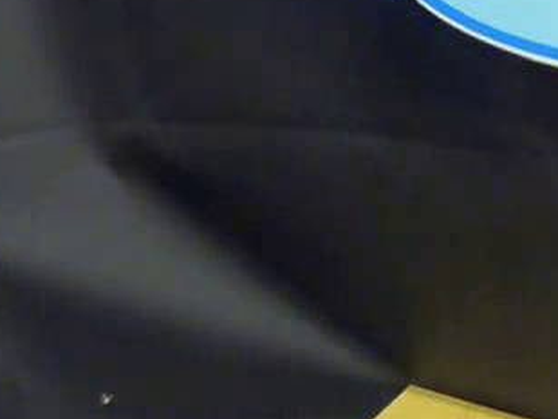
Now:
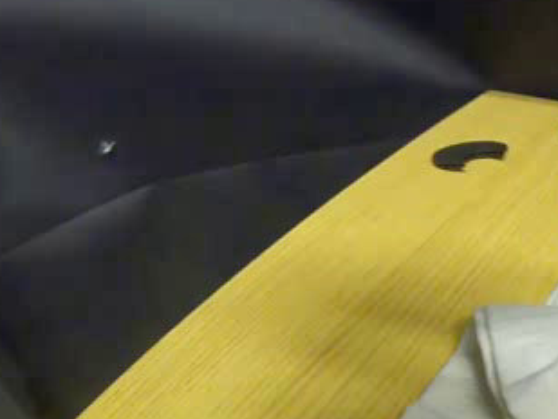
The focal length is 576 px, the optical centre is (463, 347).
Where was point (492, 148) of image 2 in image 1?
out of view
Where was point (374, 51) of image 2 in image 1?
[319, 353]
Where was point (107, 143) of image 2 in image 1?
[106, 396]
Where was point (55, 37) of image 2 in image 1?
[65, 302]
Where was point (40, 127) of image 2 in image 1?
[53, 374]
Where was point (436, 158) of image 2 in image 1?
out of view
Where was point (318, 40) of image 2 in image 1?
[276, 341]
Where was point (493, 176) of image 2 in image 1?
out of view
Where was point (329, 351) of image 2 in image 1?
out of view
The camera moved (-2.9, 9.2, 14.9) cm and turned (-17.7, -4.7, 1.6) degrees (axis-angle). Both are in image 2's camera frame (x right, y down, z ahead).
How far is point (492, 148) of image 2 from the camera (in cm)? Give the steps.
In image 1: out of view, so can't triangulate
Depth by eye: about 32.7 cm
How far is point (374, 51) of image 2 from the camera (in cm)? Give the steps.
In image 1: (319, 353)
Lens distortion: too large to triangulate
Depth by eye: about 36.9 cm
